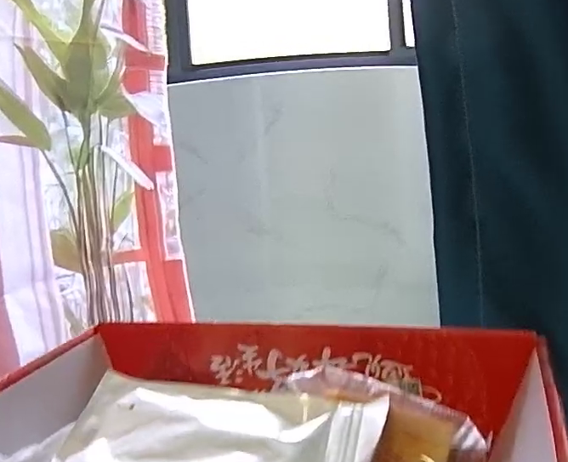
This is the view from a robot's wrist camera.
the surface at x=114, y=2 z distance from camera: 92.2 centimetres
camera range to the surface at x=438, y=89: 43.0 centimetres
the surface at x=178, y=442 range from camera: 28.0 centimetres
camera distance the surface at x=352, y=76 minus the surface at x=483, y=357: 162.4 centimetres
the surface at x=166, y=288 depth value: 103.2 centimetres
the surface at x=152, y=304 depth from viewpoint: 100.0 centimetres
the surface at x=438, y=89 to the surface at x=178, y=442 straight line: 29.3 centimetres
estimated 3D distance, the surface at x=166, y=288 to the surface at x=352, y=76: 119.0 centimetres
